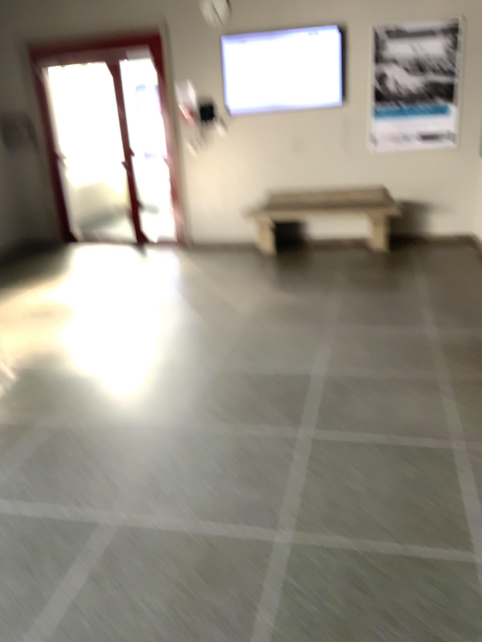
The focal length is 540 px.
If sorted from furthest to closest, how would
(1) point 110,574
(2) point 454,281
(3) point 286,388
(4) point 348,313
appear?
(2) point 454,281
(4) point 348,313
(3) point 286,388
(1) point 110,574

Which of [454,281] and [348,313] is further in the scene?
[454,281]

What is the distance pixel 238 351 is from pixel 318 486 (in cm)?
150

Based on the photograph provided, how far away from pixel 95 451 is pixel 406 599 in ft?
5.11

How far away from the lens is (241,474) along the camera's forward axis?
2373 mm

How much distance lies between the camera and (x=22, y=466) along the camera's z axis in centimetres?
257

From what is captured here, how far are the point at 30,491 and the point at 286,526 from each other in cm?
115

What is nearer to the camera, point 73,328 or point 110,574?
point 110,574

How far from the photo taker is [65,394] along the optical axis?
3246 mm

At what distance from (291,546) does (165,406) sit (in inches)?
49.7

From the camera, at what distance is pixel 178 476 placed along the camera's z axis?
239 centimetres

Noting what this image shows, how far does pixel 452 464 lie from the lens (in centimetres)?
232

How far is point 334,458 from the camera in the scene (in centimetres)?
242

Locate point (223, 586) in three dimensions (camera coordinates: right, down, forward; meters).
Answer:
(-0.06, 0.89, 1.80)

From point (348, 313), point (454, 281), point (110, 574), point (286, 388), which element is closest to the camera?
point (110, 574)

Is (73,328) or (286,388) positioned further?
(73,328)

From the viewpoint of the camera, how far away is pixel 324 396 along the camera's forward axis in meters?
2.97

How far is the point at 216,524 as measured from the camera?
2.08 metres

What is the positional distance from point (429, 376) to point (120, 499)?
1.82m

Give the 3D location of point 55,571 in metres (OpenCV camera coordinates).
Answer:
(-0.66, 0.90, 1.93)

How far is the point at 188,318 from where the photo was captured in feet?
14.1

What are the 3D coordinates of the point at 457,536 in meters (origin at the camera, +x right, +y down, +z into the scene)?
(0.77, 0.78, 1.94)

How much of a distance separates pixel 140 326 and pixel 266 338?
1.06m
